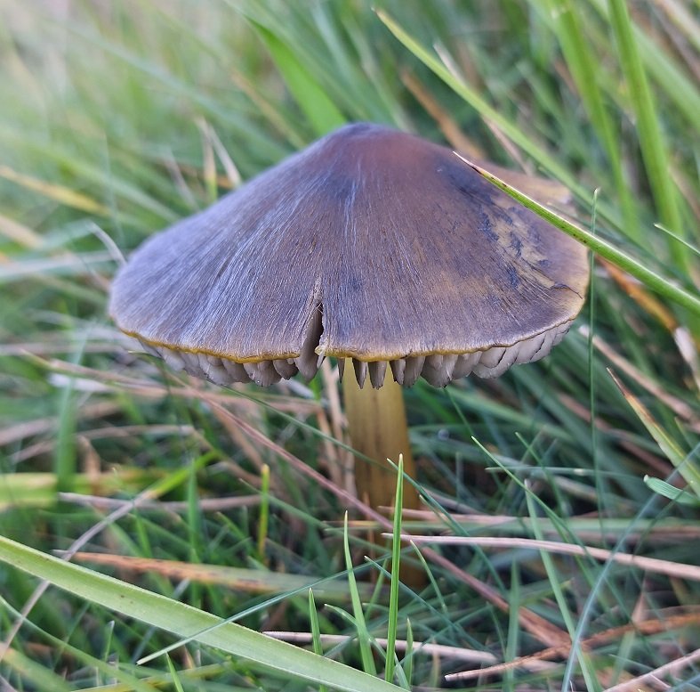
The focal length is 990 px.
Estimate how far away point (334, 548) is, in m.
0.119
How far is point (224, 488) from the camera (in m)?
0.132
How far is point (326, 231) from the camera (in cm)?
9.7
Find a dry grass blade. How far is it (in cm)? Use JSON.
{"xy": [220, 574], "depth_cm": 10.7}
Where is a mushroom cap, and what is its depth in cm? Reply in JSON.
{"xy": [356, 269], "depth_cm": 9.4}
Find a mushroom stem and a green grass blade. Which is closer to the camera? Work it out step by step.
Mushroom stem: pixel (378, 440), depth ≈ 11.8 cm
Green grass blade: pixel (395, 575), depth ≈ 9.0 cm
Comparison: 9.0 < 11.8
Closer: green grass blade
